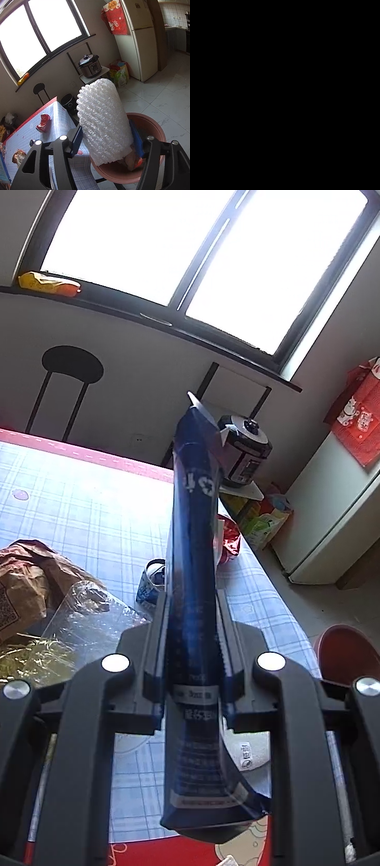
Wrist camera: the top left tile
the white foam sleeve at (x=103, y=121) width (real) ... 5.5 centimeters
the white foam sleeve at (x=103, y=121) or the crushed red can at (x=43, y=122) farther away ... the crushed red can
